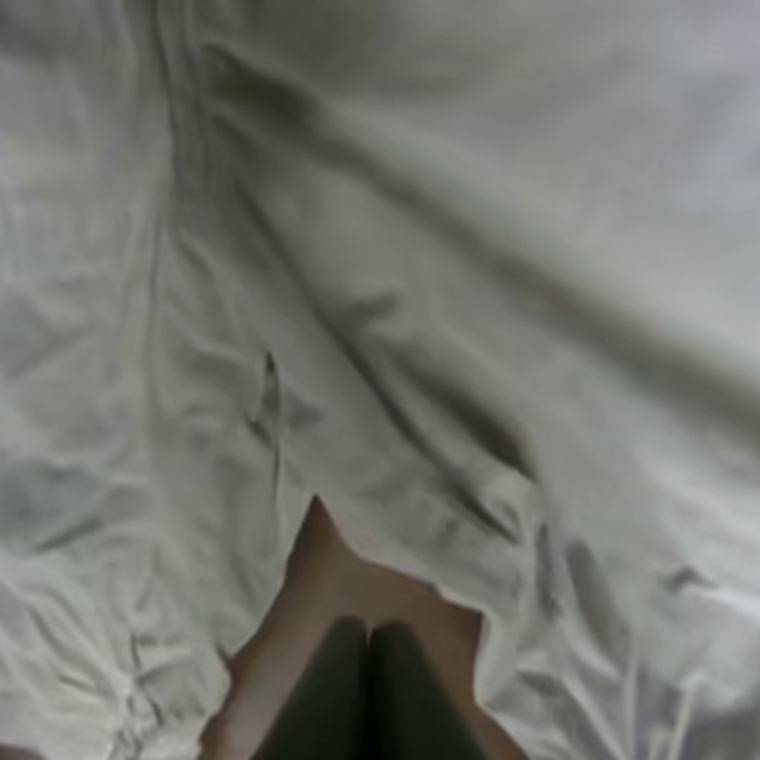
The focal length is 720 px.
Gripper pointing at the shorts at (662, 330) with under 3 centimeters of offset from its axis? No.
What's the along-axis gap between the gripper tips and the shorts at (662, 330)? 9.5 centimeters.
